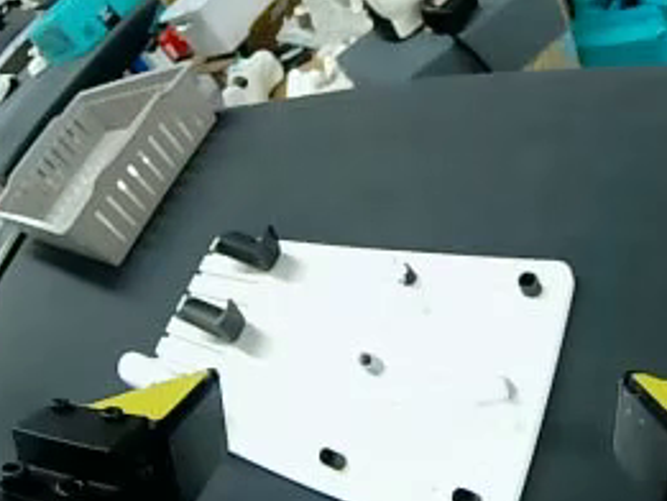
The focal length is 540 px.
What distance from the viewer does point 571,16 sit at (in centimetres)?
109.4

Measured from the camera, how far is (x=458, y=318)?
0.298 metres

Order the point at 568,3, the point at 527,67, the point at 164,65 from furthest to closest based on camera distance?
the point at 164,65
the point at 568,3
the point at 527,67

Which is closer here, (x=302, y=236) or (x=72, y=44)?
(x=302, y=236)

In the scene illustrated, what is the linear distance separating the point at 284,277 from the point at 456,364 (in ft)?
0.504

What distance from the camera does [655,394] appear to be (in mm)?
82

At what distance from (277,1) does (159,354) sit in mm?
1652

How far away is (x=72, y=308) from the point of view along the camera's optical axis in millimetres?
554

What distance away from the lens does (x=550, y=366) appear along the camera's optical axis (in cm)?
25.3

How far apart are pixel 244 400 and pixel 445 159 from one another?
22.3 centimetres

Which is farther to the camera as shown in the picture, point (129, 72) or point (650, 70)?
point (129, 72)

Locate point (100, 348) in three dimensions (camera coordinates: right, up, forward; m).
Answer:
(-0.225, -0.098, 0.482)

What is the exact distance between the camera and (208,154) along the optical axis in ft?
1.922

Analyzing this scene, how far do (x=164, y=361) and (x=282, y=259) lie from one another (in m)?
0.122

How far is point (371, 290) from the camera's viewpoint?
34.2 centimetres

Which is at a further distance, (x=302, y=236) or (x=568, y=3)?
(x=568, y=3)

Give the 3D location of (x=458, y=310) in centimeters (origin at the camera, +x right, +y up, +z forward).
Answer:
(7.0, -3.5, 30.1)

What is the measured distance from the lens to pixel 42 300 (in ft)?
1.998

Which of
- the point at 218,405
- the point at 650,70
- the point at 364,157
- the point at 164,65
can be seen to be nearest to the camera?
the point at 218,405

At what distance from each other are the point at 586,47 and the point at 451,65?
51.7 cm

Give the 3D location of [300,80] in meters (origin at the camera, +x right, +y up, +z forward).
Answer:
(-0.070, 0.324, 1.003)

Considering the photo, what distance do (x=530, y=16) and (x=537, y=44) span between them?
0.166 feet

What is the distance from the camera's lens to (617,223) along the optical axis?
282mm
